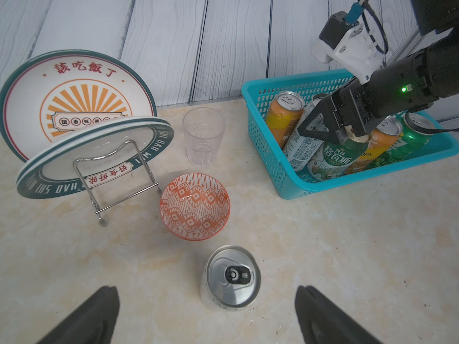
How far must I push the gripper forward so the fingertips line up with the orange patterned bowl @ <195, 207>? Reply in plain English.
The forward offset of the orange patterned bowl @ <195, 207> from the gripper's fingertips along the gripper's axis is 23.8cm.
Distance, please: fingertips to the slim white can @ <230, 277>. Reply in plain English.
Distance from the claw tips to the slim white can @ <230, 277> is estimated at 9.7cm.
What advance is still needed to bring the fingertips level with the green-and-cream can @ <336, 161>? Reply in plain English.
Counting only the direction the gripper points, the green-and-cream can @ <336, 161> is ahead of the jaw tips by 27.0cm.
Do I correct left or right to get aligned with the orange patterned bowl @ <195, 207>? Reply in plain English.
Compared with the jaws, the orange patterned bowl @ <195, 207> is off to the left.
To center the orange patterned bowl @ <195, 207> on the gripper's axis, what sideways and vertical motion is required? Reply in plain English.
To center the orange patterned bowl @ <195, 207> on the tool axis, the gripper moves 1.1cm left and 11.3cm down.
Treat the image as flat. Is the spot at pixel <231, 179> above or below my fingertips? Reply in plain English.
The spot at pixel <231, 179> appears above the fingertips in the image.
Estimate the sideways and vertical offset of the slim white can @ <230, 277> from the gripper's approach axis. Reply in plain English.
The alignment correction needed for the slim white can @ <230, 277> in the gripper's own frame is 2.7cm right and 6.9cm down.
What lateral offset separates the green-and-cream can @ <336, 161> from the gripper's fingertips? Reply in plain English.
The left/right gap between the gripper fingers and the green-and-cream can @ <336, 161> measures 24.8cm right.
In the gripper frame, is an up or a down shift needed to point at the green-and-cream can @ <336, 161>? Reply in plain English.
For pointing at the green-and-cream can @ <336, 161>, the required vertical shift in the gripper's own frame is down.
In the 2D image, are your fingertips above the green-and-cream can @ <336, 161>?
No.
